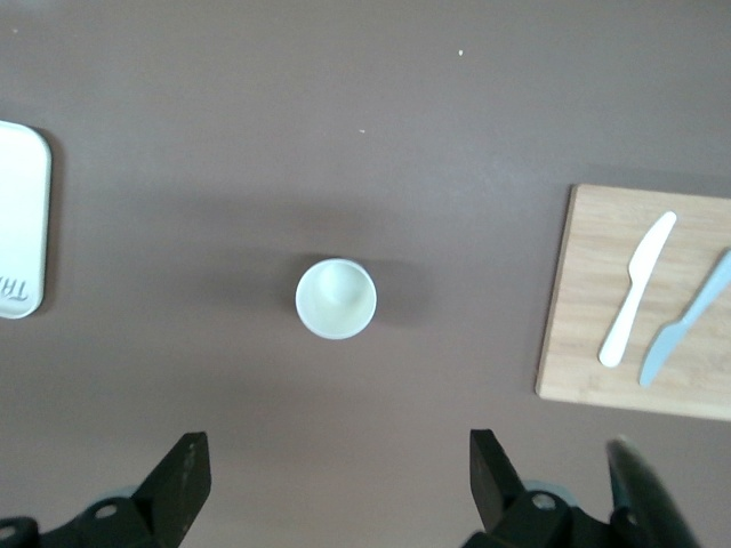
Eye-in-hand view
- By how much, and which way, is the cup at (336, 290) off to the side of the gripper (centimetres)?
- 2.2 cm to the left, approximately.
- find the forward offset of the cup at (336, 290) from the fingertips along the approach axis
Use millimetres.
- 330 mm ahead.
